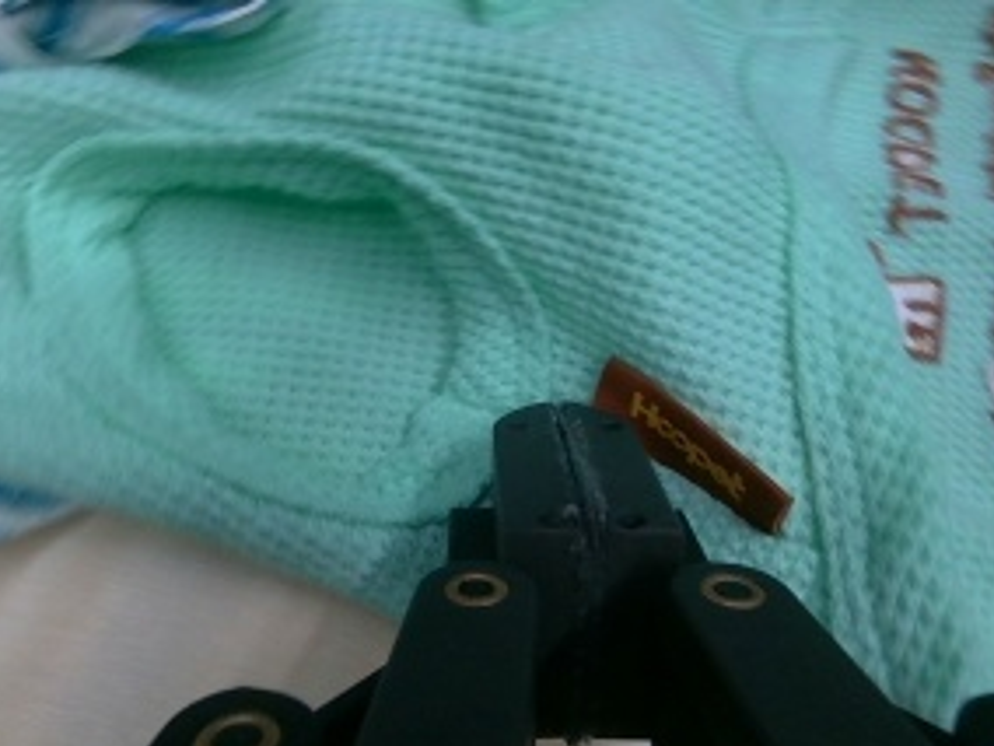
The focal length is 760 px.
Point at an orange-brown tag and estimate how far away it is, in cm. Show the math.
Location: (684, 443)
Edge pixels: (604, 377), (781, 526)
Size in the image = √((781 - 604)² + (526 - 377)²) = 231 px
Real size ≈ 2.9 cm
Depth = focal length × real size / size in the image = 760 × 2.9 / 231 = 9.5 cm
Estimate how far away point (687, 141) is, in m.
0.10
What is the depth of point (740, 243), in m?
0.10
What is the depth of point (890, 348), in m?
0.10
